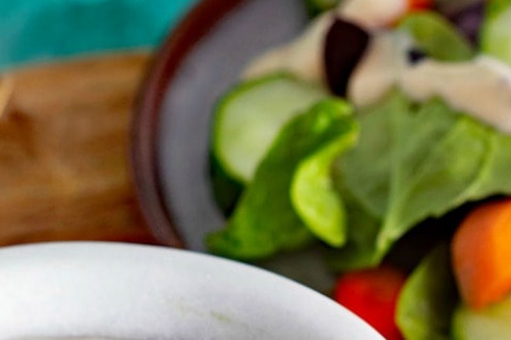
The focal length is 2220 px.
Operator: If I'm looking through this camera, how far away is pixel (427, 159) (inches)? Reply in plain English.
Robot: 14.2 in.
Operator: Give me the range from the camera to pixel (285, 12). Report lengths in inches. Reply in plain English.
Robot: The depth is 17.4 in.
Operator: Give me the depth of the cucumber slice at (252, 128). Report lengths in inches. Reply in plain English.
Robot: I'd estimate 15.1 in.
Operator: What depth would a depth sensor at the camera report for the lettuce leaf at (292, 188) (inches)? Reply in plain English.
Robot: Roughly 14.1 in.
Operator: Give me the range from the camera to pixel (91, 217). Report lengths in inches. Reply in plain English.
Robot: The camera is 15.8 in from pixel (91, 217).
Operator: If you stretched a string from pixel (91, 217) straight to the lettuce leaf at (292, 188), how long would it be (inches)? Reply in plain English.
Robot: I get 2.1 in.
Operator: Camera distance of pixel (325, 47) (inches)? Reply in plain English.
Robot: Depth: 15.4 in.
